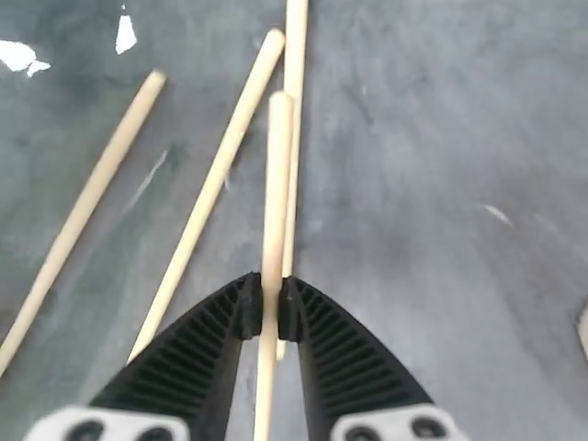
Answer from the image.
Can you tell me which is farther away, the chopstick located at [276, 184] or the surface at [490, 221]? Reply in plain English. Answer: Seen from the camera, of the chopstick located at [276, 184] and the surface at [490, 221] the further one is the surface at [490, 221].
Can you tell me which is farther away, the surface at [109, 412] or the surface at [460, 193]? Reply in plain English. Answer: Seen from the camera, of the surface at [109, 412] and the surface at [460, 193] the further one is the surface at [460, 193].
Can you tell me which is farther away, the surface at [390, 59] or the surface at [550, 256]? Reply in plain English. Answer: Seen from the camera, of the surface at [390, 59] and the surface at [550, 256] the further one is the surface at [550, 256].
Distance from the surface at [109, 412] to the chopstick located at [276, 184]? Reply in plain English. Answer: The direct distance between the chopstick located at [276, 184] and the surface at [109, 412] works out to 70 mm.
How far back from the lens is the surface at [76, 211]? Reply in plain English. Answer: The surface at [76, 211] is at a depth of 143 mm.
